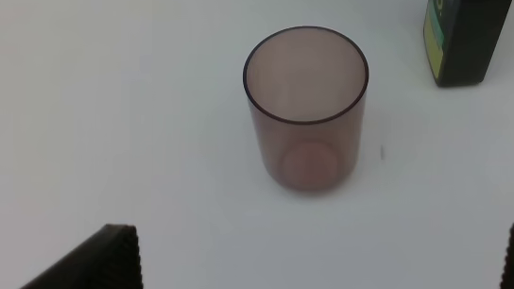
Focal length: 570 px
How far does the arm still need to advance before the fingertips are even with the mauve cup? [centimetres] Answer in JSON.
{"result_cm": 24.1}
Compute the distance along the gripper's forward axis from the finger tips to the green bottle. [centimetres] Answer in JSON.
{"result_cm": 26.4}
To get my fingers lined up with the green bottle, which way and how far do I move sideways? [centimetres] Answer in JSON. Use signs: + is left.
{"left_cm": -10.3}
